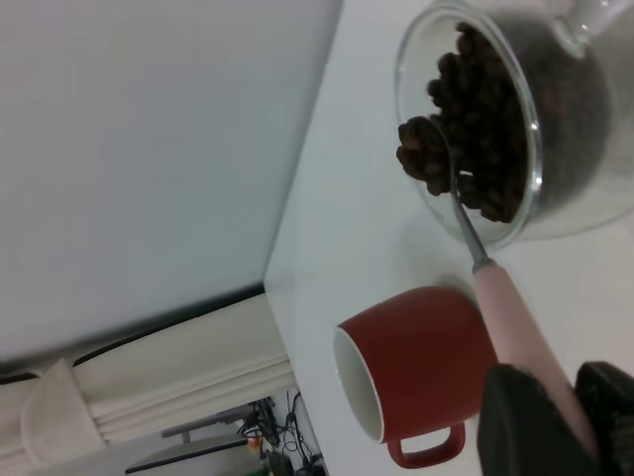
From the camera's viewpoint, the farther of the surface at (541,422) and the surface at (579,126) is the surface at (579,126).
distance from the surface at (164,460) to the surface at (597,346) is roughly 1.63 metres
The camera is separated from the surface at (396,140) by 0.43 metres.
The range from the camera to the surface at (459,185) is 0.24 metres.
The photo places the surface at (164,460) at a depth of 1.72 metres.
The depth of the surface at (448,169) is 0.21 metres.
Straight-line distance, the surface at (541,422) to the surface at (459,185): 0.15 metres.
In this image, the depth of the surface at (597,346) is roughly 0.30 metres.
